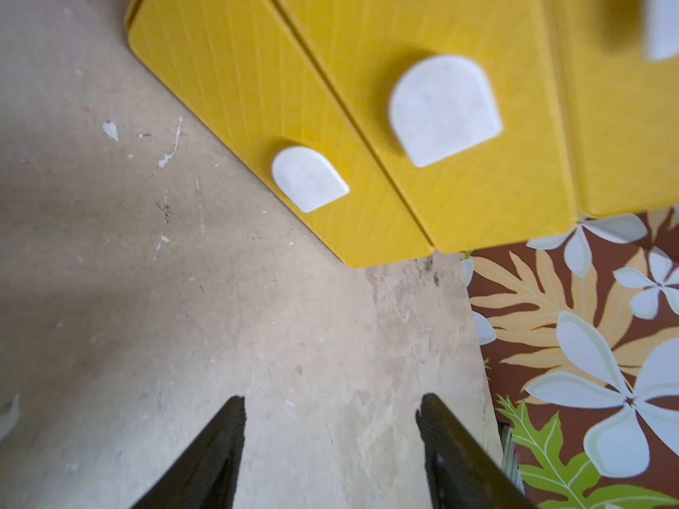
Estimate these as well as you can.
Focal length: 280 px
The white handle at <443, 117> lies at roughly 3.8 inches from the camera.
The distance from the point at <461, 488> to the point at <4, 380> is 5.3 inches.
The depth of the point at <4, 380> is 3.4 inches.
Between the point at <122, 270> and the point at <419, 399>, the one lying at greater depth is the point at <419, 399>.
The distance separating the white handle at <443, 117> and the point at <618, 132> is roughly 2.5 inches.
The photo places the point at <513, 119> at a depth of 4.0 inches.
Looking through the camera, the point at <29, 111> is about 4.0 inches away.
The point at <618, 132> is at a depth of 4.0 inches.
